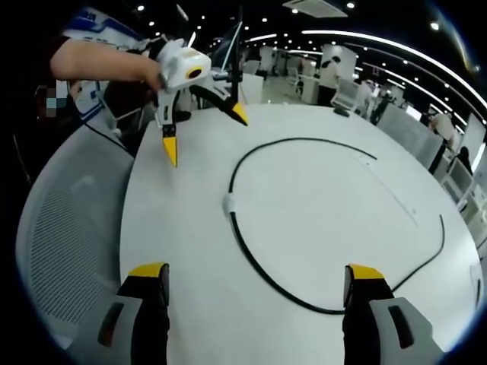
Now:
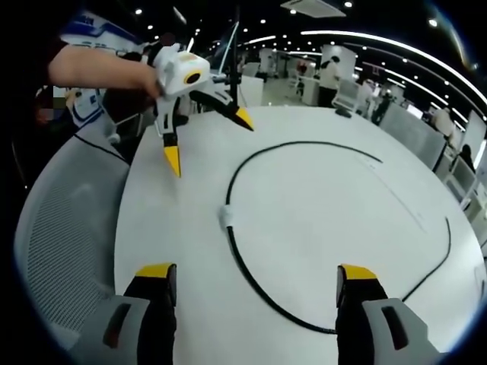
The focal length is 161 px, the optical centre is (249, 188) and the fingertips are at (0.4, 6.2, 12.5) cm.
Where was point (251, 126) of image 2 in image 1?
[245, 121]
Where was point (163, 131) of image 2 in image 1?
[162, 122]
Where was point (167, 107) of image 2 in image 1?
[167, 99]
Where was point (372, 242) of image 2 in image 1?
[367, 236]
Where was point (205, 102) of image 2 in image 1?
[203, 96]
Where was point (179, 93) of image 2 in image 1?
[180, 86]
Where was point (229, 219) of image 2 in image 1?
[231, 205]
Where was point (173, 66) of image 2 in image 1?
[177, 61]
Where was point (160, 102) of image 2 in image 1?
[161, 94]
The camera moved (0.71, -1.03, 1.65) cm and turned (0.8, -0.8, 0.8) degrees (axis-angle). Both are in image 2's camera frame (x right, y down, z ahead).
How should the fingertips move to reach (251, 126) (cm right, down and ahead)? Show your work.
In image 1: (245, 121)
Lens distortion: small
With the camera's turn undone = (245, 121) rotated by (-0.8, 0.8, -0.8) degrees = (246, 124)
Shift in x = 246 - 251 = -5 px, too small to triangulate
Estimated depth ≈ 29.1 cm
Right of the camera ≈ 0.4 cm
Down from the camera ≈ -11.9 cm
Offset = (right, down, depth) - fingertips = (0.4, -11.9, 29.1) - (0.4, 6.2, 12.5) = (0.0, -18.1, 16.6) cm
If I closed now, would that point be between the fingertips? no
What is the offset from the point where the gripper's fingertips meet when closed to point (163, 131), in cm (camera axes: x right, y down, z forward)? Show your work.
In image 1: (162, 122)
Lens distortion: too large to triangulate
Estimated depth ≈ 21.6 cm
Right of the camera ≈ -13.6 cm
Down from the camera ≈ -9.1 cm
Offset = (right, down, depth) - fingertips = (-13.6, -9.1, 21.6) - (0.4, 6.2, 12.5) = (-14.0, -15.3, 9.1) cm
If I closed now, would that point be between the fingertips? no
